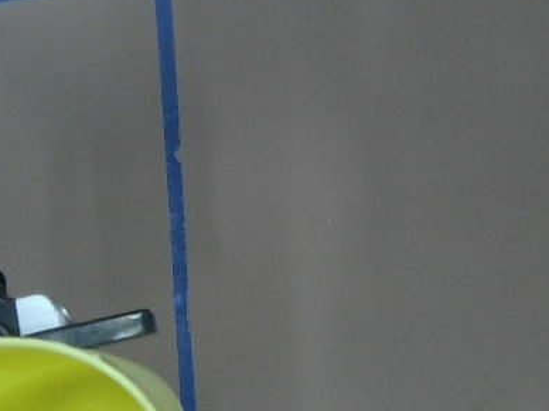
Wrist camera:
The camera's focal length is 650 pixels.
<question>The point at (x=473, y=284) from the point at (x=102, y=332), distance?
1. 10.5 centimeters
2. 18.7 centimeters</question>
<answer>2</answer>
<question>Compute the depth of the point at (x=473, y=274) in camera coordinates.
1. 14.5 centimeters
2. 6.7 centimeters
3. 31.4 centimeters</question>
<answer>3</answer>
<question>Tell me if the point at (x=378, y=38) is nearer to the camera than 50 centimeters.
1. Yes
2. No</question>
<answer>1</answer>
<question>The point at (x=473, y=284) is how far from the camera?
1. 31.4 centimeters
2. 65.5 centimeters</question>
<answer>1</answer>
<question>I need to know which of the point at (x=119, y=376) and the point at (x=531, y=300) is farther from the camera.
1. the point at (x=531, y=300)
2. the point at (x=119, y=376)</question>
<answer>1</answer>
